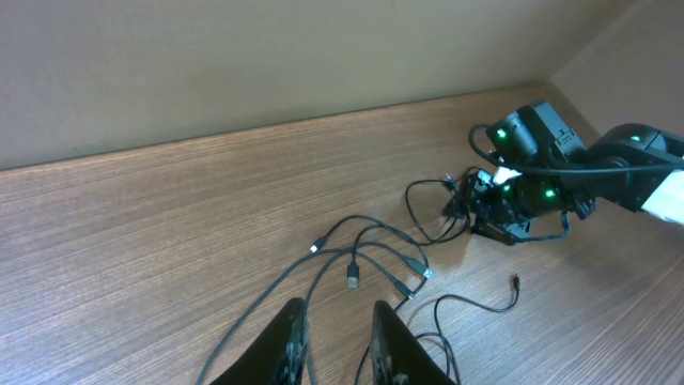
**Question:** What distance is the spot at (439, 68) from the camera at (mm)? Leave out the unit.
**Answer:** 646

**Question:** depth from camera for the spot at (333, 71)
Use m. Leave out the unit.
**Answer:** 0.52

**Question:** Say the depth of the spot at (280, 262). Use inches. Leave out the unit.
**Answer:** 17

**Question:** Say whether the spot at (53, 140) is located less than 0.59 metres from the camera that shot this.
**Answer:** yes

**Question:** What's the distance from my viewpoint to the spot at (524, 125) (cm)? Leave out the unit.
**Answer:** 38

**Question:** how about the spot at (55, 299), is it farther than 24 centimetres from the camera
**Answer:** yes

